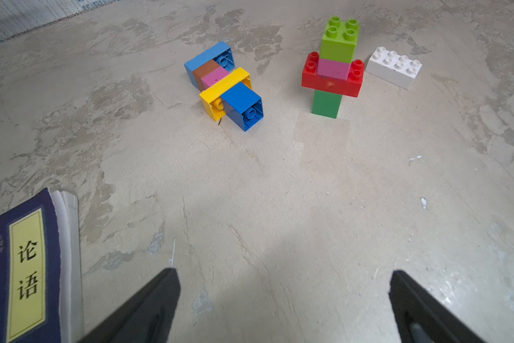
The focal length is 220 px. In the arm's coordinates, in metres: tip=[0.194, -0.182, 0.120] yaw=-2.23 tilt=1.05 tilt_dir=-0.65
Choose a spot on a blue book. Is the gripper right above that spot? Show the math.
Blue book: pixel (31, 260)
Where the gripper would land: (289, 293)
Offset right in the image: about -0.215 m
Offset up in the image: about 0.022 m
Image right, in the arm's axes = (cos(yaw), sin(yaw)) = (cos(-2.23), sin(-2.23)) = (-0.612, -0.790)
Image up, in the arm's axes = (-sin(yaw), cos(yaw)) = (0.790, -0.612)
Move = offset right * image right + offset up * image up = -0.215 * (-0.612, -0.790) + 0.022 * (0.790, -0.612) = (0.149, 0.156) m
Target = tip + move = (0.194, -0.182) + (0.149, 0.156) = (0.343, -0.026) m
Distance to move = sqrt(0.149^2 + 0.156^2) = 0.216 m
Lined up (within 0.02 m)? 0.216 >= 0.02, so no
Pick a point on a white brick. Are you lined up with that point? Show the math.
White brick: pixel (389, 65)
Where the gripper would land: (289, 293)
Offset right in the image: about 0.136 m
Offset up in the image: about 0.247 m
Image right, in the arm's axes = (cos(yaw), sin(yaw)) = (cos(-2.23), sin(-2.23)) = (-0.612, -0.790)
Image up, in the arm's axes = (-sin(yaw), cos(yaw)) = (0.790, -0.612)
Move = offset right * image right + offset up * image up = 0.136 * (-0.612, -0.790) + 0.247 * (0.790, -0.612) = (0.112, -0.259) m
Target = tip + move = (0.194, -0.182) + (0.112, -0.259) = (0.306, -0.441) m
Distance to move = sqrt(0.112^2 + (-0.259)^2) = 0.282 m
Lined up (within 0.02 m)? 0.282 >= 0.02, so no
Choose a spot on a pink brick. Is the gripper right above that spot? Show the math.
Pink brick: pixel (330, 68)
Where the gripper would land: (289, 293)
Offset right in the image: about 0.041 m
Offset up in the image: about 0.174 m
Image right, in the arm's axes = (cos(yaw), sin(yaw)) = (cos(-2.23), sin(-2.23)) = (-0.612, -0.790)
Image up, in the arm's axes = (-sin(yaw), cos(yaw)) = (0.790, -0.612)
Move = offset right * image right + offset up * image up = 0.041 * (-0.612, -0.790) + 0.174 * (0.790, -0.612) = (0.112, -0.139) m
Target = tip + move = (0.194, -0.182) + (0.112, -0.139) = (0.306, -0.321) m
Distance to move = sqrt(0.112^2 + (-0.139)^2) = 0.179 m
Lined up (within 0.02 m)? 0.179 >= 0.02, so no
